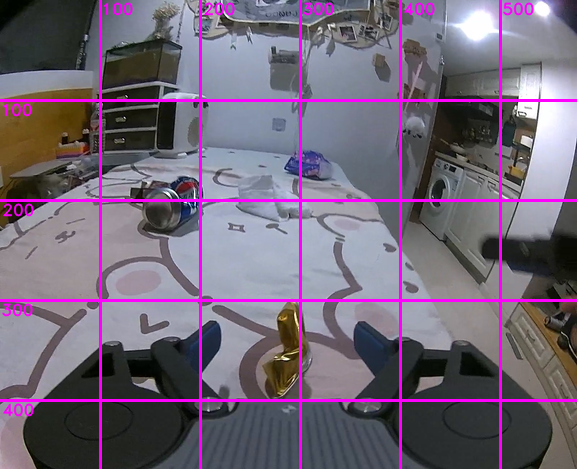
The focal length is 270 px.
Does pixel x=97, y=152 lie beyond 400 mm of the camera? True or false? True.
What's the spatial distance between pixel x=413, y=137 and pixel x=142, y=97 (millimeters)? About 1148 mm apart.
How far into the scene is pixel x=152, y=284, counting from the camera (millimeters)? Around 244 mm.
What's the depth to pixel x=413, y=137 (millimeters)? About 1018 mm from the camera.
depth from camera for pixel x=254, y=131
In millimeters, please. 1065 mm, roughly.
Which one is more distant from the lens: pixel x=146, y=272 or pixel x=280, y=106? Pixel x=280, y=106 is the farther one.
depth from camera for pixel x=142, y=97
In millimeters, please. Pixel x=142, y=97 sits about 785 mm away.
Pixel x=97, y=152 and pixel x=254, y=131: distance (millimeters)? Close to 694 mm.
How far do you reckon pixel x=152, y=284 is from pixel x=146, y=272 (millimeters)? That's roughly 25 mm.
